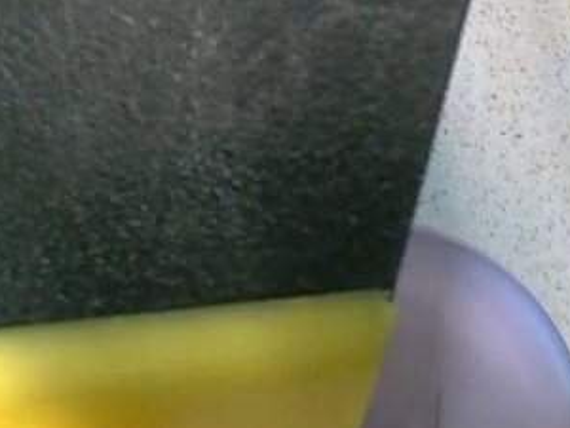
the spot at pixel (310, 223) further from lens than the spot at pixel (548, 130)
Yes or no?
No.

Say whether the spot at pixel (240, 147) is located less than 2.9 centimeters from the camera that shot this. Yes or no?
No.

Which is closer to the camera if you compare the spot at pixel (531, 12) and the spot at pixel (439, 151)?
It looks like the spot at pixel (439, 151) is nearer.

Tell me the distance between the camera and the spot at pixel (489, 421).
7 centimeters from the camera.

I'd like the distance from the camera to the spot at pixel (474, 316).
Maybe 7 centimeters.

